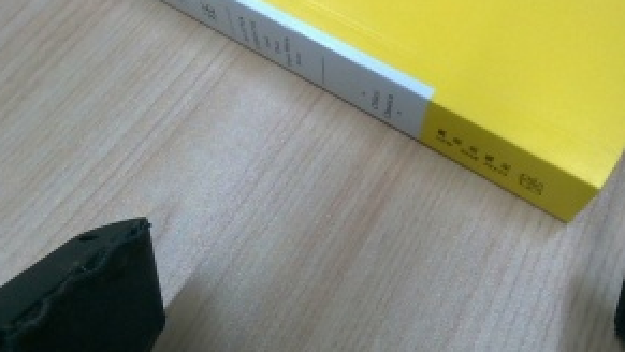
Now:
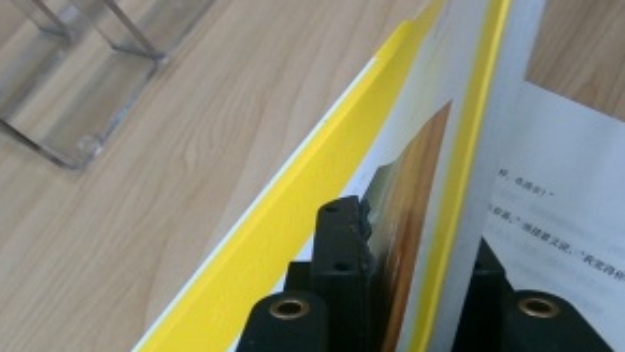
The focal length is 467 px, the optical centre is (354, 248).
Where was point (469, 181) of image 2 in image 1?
moved
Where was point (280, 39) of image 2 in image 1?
out of view
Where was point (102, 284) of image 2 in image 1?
out of view
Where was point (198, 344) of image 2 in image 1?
out of view
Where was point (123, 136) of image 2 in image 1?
out of view
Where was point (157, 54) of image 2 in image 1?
out of view
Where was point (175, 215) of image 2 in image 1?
out of view
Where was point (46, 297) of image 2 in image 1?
out of view
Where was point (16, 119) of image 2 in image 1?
out of view
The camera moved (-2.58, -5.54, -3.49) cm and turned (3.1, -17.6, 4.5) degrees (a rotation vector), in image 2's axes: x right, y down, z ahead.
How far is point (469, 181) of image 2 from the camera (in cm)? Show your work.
In image 1: it moved, so can't triangulate
Depth by eye: about 7.6 cm
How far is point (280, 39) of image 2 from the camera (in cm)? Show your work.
In image 1: out of view, so can't triangulate
Depth by eye: about 24.7 cm
